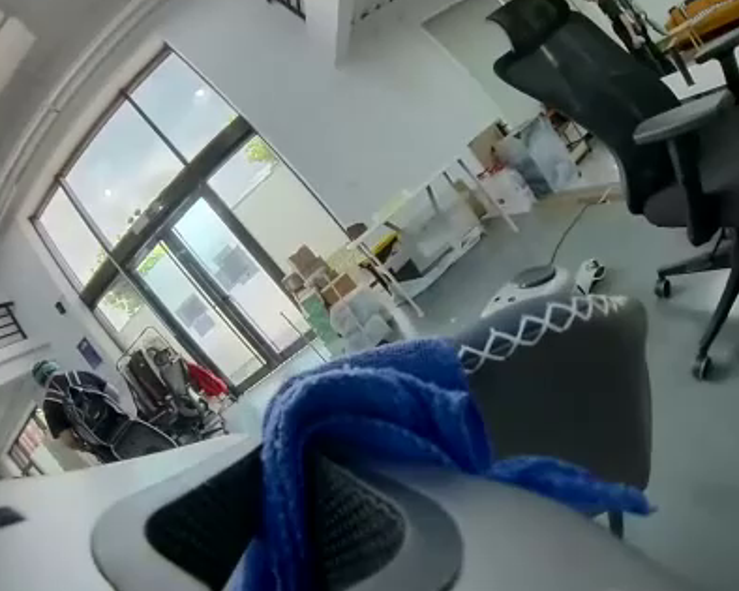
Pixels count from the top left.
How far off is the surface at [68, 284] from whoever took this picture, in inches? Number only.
101.1
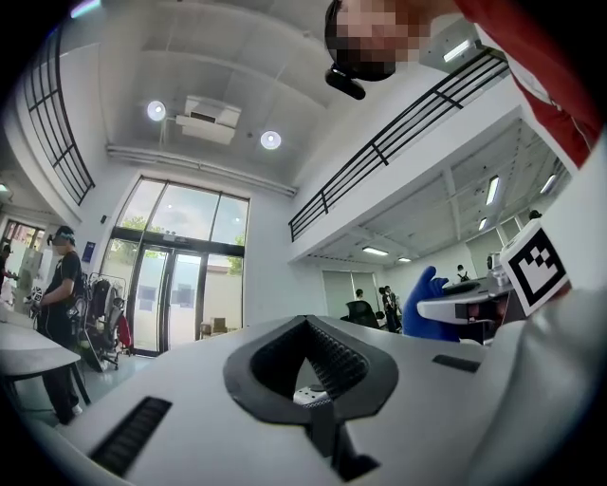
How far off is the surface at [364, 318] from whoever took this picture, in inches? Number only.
52.7
